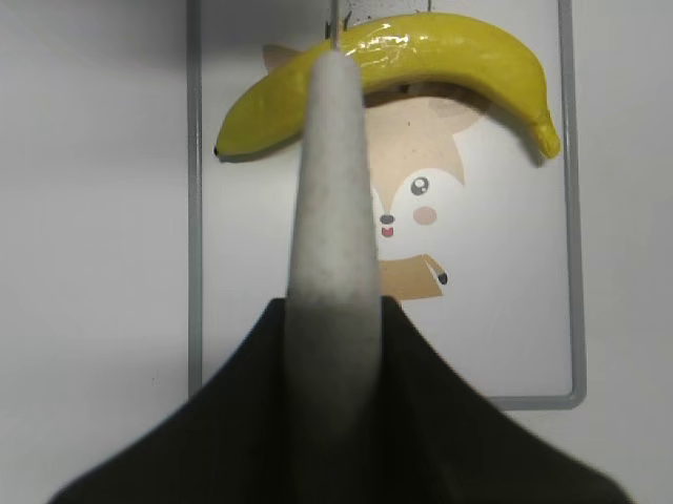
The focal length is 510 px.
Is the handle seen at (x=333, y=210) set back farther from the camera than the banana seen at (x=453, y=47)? no
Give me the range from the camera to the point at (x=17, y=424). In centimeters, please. ~30.2 centimeters
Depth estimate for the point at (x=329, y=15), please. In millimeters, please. ~302 millimeters
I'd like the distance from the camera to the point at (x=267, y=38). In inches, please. ~11.9 inches
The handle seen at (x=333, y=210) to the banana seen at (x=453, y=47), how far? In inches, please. ~7.6 inches
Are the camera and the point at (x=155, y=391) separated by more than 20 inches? no
